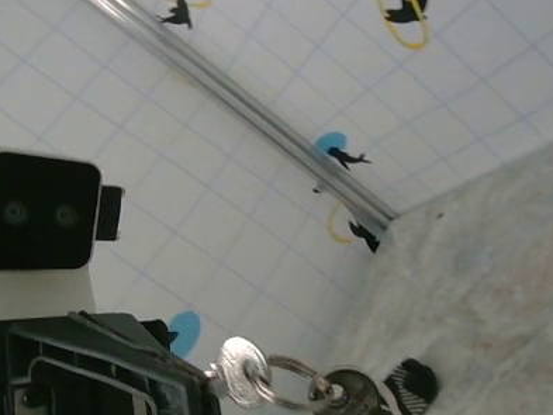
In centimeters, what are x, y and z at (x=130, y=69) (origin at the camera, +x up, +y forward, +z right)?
(21.8, 88.9, -23.3)

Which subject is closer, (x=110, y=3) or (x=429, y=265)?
(x=429, y=265)

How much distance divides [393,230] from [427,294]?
0.799ft

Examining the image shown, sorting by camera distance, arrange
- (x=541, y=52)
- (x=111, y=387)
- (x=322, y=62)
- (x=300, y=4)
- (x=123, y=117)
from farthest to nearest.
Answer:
(x=123, y=117)
(x=322, y=62)
(x=300, y=4)
(x=541, y=52)
(x=111, y=387)

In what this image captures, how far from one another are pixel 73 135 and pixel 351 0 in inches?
17.21

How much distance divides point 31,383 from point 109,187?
0.080 m

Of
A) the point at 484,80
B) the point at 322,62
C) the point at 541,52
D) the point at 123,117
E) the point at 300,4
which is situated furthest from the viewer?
the point at 123,117

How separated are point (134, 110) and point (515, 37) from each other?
54.9cm

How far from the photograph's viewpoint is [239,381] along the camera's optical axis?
12.9cm

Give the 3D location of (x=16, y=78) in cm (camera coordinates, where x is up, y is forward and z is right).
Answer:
(18.8, 81.0, -37.9)

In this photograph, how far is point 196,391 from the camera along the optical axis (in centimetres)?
13.6

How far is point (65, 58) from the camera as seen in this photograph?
33.46 inches

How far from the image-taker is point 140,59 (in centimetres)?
90.1

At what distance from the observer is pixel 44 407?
0.170 m

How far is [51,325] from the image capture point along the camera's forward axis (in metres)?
0.177

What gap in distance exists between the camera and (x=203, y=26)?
0.863 m

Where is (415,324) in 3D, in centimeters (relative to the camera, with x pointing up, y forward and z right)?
(-14.1, 65.7, 16.8)

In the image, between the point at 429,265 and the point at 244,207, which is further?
the point at 244,207

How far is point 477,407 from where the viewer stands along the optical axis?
475 millimetres

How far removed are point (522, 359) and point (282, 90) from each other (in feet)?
1.861

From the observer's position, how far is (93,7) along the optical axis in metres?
0.893

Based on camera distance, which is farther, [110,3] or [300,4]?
[110,3]

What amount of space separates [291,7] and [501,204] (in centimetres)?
37.4
